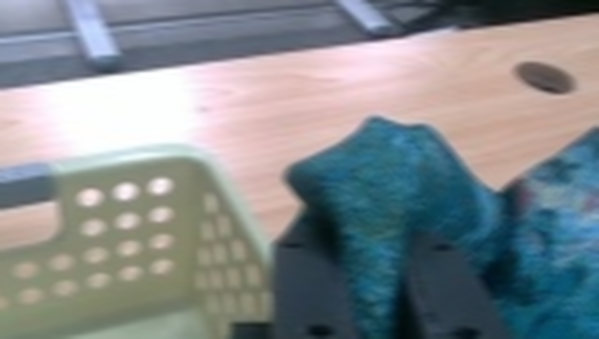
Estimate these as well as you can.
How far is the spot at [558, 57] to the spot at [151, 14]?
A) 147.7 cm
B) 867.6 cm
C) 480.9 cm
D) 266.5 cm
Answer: A
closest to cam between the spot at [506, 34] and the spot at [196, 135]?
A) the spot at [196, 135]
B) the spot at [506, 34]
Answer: A
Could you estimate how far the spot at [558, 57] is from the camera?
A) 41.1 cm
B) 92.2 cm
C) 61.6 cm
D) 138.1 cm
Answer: C
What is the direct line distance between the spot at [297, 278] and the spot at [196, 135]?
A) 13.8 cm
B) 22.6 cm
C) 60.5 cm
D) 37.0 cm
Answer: D
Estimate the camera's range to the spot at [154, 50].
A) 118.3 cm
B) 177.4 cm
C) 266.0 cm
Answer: B
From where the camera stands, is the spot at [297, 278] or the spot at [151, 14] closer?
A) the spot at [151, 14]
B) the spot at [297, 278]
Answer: B
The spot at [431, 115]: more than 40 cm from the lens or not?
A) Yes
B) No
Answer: A
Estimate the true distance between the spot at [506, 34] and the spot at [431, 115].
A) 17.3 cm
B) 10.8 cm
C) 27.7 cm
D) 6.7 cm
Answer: A
